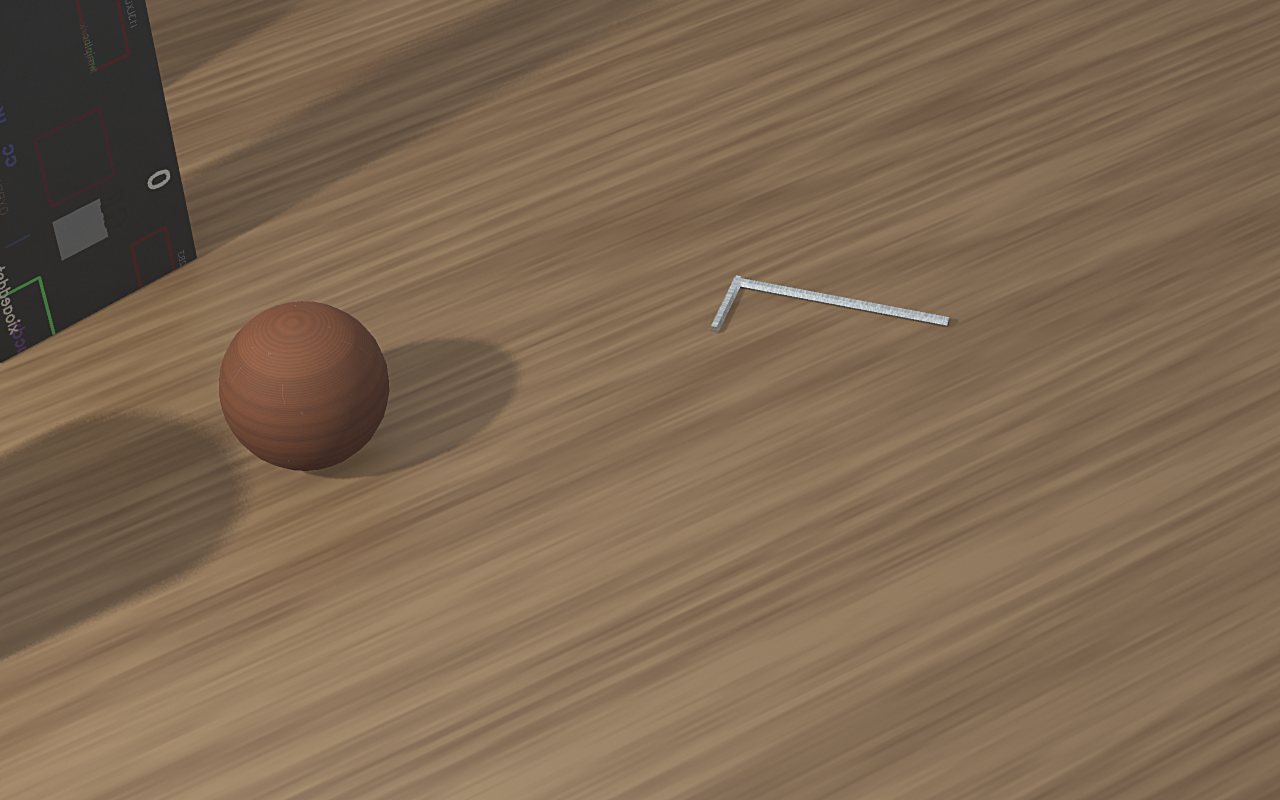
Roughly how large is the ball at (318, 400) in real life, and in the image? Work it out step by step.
Physical size ≈ 5.6 cm
Edge pixels: (244, 326), (363, 446)
Apparent size = sqrt((363 - 244)^2 + (446 - 326)^2) = 169 px
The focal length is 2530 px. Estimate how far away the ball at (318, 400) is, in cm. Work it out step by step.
Depth = focal length * physical size / apparent size = 2530 * 5.6 / 169 = 83.8 cm
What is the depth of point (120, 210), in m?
0.909
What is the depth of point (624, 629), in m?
0.801
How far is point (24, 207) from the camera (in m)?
0.879
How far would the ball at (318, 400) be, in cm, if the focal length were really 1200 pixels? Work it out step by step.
Depth = focal length * physical size / apparent size = 1200 * 5.6 / 169 = 39.8 cm
